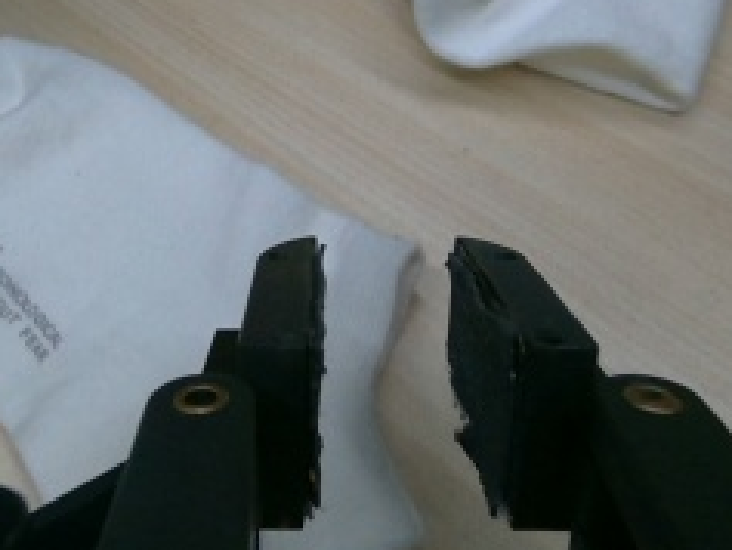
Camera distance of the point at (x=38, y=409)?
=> 5.4in, roughly.
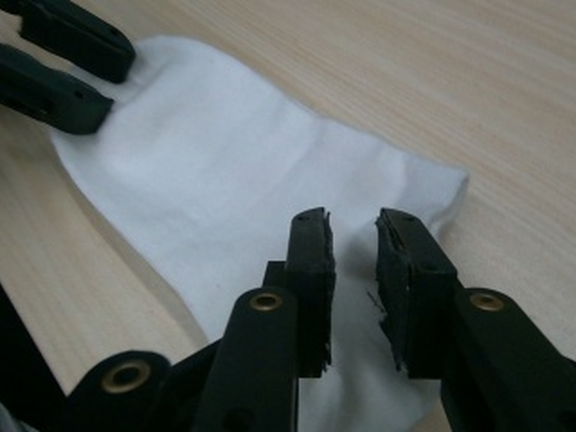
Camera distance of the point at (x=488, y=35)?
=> 6.3in, roughly.
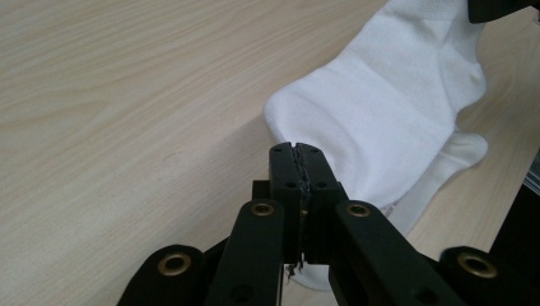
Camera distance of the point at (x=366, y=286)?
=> 2.2in, roughly.
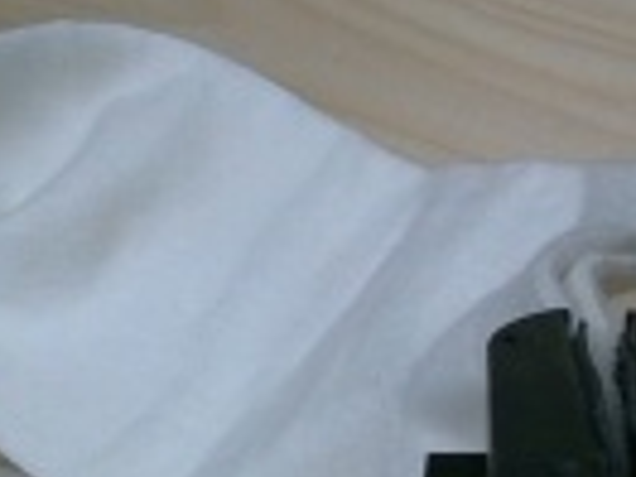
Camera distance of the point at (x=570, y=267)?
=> 4.6in, roughly.
